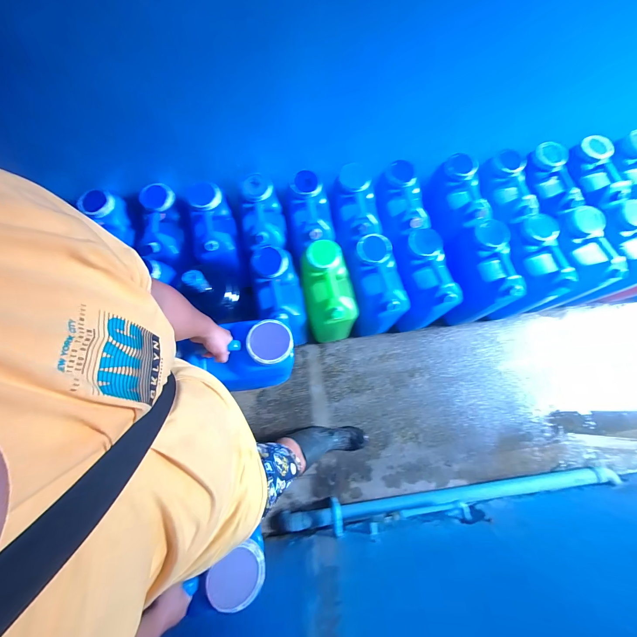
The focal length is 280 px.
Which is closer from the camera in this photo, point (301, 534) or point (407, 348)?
point (301, 534)

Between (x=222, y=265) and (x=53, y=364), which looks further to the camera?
(x=222, y=265)

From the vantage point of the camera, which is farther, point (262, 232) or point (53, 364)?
point (262, 232)

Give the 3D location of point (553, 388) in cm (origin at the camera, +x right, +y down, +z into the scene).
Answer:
(112.5, 33.7, 133.6)

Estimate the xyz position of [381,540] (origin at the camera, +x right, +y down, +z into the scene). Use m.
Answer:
(0.215, 0.765, 0.962)

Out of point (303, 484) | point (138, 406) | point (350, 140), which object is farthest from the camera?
point (303, 484)

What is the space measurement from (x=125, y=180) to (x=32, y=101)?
316mm

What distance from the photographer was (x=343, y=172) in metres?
1.201

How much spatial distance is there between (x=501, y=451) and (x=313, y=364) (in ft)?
2.985

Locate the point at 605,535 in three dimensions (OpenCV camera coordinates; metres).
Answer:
(0.853, 0.644, 0.830)

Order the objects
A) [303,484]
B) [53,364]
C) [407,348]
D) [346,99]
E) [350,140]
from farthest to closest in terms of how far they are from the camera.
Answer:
[407,348]
[303,484]
[350,140]
[346,99]
[53,364]

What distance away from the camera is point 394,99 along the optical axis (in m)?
0.913

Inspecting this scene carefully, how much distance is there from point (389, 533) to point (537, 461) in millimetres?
734

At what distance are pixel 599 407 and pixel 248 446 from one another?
1.713 metres

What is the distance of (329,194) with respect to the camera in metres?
1.171

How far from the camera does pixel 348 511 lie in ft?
3.691

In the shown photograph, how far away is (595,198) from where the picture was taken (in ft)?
3.875

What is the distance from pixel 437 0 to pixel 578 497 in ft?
5.507

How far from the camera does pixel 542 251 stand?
109.1cm

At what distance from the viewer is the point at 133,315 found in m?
0.251

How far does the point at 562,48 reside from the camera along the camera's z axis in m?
0.898

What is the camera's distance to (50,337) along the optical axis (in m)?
0.185

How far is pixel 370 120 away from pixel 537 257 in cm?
83.0
